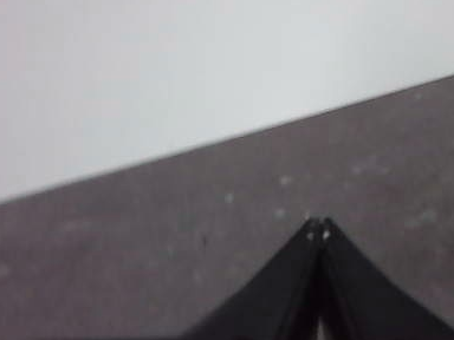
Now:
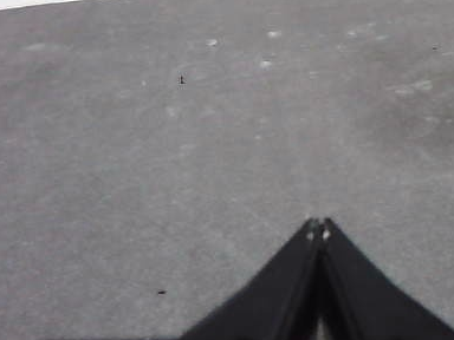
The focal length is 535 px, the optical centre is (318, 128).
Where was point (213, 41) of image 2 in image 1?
[230, 197]
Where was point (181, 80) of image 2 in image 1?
[204, 242]
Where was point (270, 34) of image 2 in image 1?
[281, 181]
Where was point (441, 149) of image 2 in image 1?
[453, 282]
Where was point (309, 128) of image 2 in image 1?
hidden
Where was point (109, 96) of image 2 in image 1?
[139, 268]
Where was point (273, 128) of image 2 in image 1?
hidden
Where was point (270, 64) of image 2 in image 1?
[284, 212]
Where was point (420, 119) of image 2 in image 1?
[429, 252]
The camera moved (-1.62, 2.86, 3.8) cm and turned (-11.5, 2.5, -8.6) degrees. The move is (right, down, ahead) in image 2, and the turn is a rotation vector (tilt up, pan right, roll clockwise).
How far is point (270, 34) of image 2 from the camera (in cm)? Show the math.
In image 1: (281, 181)
Lens distortion: small
Without the rotation = (281, 181) rotated by (11.5, -2.5, 8.6) degrees = (258, 66)
Disparity in y = 66 - 34 = 32 px
Pixels from centre = 66 - 128 = -62 px
Depth = (focal length · move down - pixels from centre · move ahead) / disparity = (535 · 2.86 - (-62) · 3.8) / 32 = (1530.1 - (-235.6)) / 32 = 1765.7 / 32 = 55.2 cm
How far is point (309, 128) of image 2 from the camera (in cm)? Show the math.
In image 1: hidden, so can't triangulate
Estimated depth ≈ 40.0 cm
